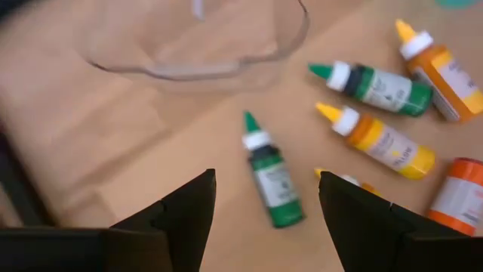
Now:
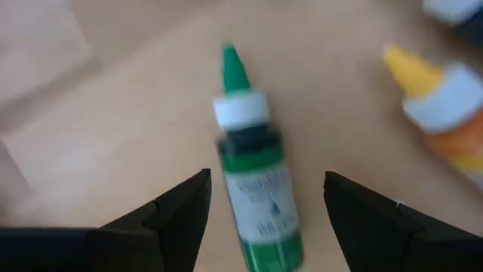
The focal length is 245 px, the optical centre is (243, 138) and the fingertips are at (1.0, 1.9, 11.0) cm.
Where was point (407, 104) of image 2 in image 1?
[333, 126]
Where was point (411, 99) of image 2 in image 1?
[333, 124]
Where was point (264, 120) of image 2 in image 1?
[269, 142]
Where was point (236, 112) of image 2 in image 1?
[255, 140]
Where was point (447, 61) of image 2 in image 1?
[342, 106]
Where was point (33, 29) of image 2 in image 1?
[127, 117]
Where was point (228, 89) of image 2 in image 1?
[249, 130]
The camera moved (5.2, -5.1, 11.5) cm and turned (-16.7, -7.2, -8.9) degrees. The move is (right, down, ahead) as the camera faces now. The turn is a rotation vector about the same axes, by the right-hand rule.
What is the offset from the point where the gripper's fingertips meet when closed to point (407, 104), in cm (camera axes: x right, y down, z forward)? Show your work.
Match in image 1: (333, 126)
Lens distortion: small
With the camera's turn undone = (333, 126) rotated by (16.7, 7.2, 8.9) degrees = (383, 67)
Parallax in y = 67 - 104 = -37 px
Pixels from centre = 67 - 138 = -71 px
Depth = (focal length * move down - pixels from centre * move ahead) / parallax = (245 * (-5.1) - (-71) * 11.5) / (-37) = (-1249.5 - (-816.5)) / (-37) = -433 / (-37) = 11.7 cm
Right of the camera = (x - centre x) * depth / focal length = (407 - 243) * 11.7 / 245 = 7.8 cm
Down from the camera = (y - centre y) * depth / focal length = (104 - 138) * 11.7 / 245 = -1.6 cm
From the fingertips = (right, down, depth) - fingertips = (7.8, -1.6, 11.7) - (1.0, 1.9, 11.0) = (6.8, -3.5, 0.7) cm
Would closing now pinch that exact spot? no
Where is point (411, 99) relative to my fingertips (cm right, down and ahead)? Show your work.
Match in image 1: (333, 124)
Lens distortion: small, but there's too little parallax to triangulate reliably
Depth: about 11.2 cm
Right of the camera = (x - centre x) * depth / focal length = (411 - 243) * 11.2 / 245 = 7.7 cm
Down from the camera = (y - centre y) * depth / focal length = (99 - 138) * 11.2 / 245 = -1.8 cm
From the fingertips = (right, down, depth) - fingertips = (7.7, -1.8, 11.2) - (1.0, 1.9, 11.0) = (6.7, -3.7, 0.2) cm
Would closing now pinch that exact spot? no
